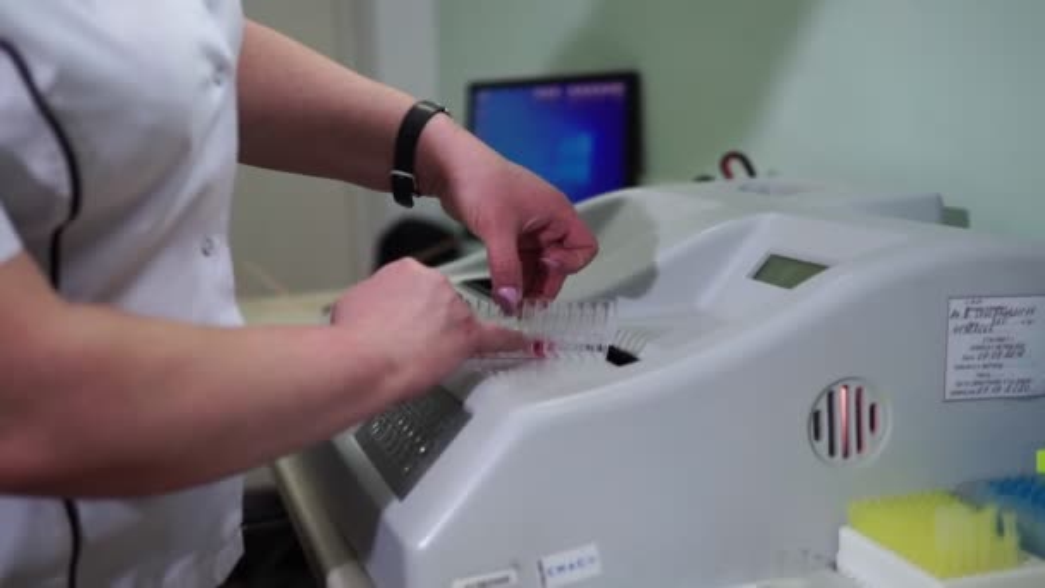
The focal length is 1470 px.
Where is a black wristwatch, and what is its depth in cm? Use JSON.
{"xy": [409, 150], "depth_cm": 99.2}
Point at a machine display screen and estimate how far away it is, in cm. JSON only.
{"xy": [786, 270], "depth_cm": 91.5}
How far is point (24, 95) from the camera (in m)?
0.71
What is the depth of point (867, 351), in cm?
82.4
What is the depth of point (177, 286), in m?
0.83
